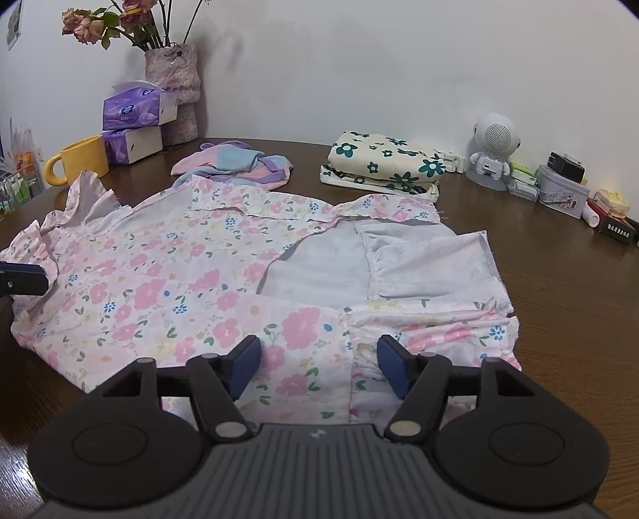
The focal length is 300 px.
Q1. Is the pink floral garment at (168, 280) more remote from the camera than the yellow mug at (84, 158)? Return a boolean.
A1. False

Q2. Is pixel (230, 324) more remote from the camera than the vase at (176, 80)? Return a boolean.
A2. False

Q3. What depth does the camera see pixel (71, 195) at (inches)? Roughly is fine. Tell me briefly.
A3. Somewhere near 11 inches.

Q4. If you measured from the camera, would pixel (154, 379) or pixel (451, 161) be closer? Tell me briefly.
A4. Closer: pixel (154, 379)

Q5. Which object lies further away from the lens, pixel (409, 67) or pixel (532, 220)? Tell me briefly.
A5. Pixel (409, 67).

Q6. Depth of pixel (201, 239) from the viewer (inches)? Roughly is fine. Tell me briefly.
A6. Somewhere near 10 inches.

